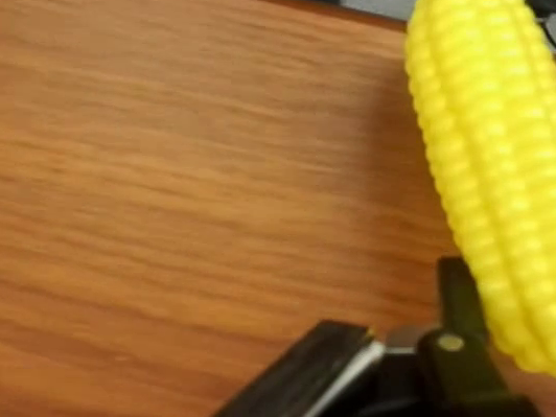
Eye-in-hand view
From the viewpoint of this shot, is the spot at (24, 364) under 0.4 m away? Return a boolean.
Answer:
true
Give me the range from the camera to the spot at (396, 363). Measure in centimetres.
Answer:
12.7 cm
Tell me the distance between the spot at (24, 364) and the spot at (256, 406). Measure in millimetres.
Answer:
133 mm
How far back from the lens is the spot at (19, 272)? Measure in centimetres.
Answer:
22.7 cm
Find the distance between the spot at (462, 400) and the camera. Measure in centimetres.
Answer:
10.1 cm
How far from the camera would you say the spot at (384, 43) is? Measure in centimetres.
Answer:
22.6 cm
